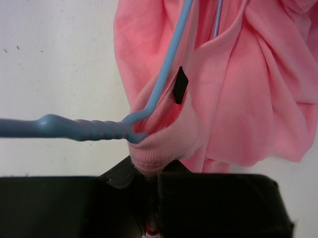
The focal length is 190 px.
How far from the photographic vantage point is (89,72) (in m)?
0.265

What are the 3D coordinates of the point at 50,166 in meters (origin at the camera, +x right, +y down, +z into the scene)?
(-0.175, 0.079, 0.314)

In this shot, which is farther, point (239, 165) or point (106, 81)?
point (106, 81)

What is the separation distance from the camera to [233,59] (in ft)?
0.580

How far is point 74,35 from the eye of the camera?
0.866 feet

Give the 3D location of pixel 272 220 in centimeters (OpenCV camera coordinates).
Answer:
(1.7, 1.6, 2.9)

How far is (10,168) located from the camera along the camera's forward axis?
34.5cm

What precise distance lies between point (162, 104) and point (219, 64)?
0.094 meters

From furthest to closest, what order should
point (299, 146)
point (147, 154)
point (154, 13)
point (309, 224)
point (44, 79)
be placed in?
point (44, 79)
point (309, 224)
point (299, 146)
point (154, 13)
point (147, 154)

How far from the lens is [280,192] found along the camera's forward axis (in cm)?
3.1

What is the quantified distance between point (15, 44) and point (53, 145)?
0.542 feet

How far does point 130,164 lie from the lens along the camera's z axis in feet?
0.304

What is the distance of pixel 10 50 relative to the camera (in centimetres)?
30.2

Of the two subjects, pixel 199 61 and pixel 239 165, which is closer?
pixel 199 61

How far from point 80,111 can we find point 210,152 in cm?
19.0

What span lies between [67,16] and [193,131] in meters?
0.252

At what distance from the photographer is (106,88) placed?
26.1 centimetres
